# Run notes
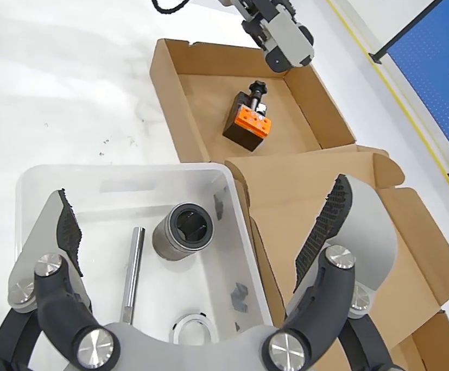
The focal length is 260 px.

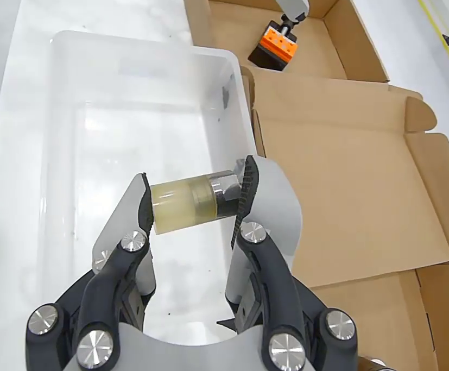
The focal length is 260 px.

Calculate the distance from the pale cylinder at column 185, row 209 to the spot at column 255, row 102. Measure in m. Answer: 0.254 m
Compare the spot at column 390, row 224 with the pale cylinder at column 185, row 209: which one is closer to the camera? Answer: The pale cylinder at column 185, row 209
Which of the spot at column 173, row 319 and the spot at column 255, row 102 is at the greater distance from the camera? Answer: The spot at column 255, row 102
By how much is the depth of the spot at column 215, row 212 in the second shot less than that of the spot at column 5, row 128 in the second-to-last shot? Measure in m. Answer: 0.153 m
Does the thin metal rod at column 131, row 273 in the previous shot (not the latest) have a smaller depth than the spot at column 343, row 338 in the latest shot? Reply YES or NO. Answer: NO
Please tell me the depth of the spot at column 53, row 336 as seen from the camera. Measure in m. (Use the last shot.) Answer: 0.064 m
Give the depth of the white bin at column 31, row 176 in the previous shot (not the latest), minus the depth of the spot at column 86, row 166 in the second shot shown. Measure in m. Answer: -0.099 m
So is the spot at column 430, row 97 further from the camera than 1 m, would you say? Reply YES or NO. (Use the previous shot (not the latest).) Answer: YES
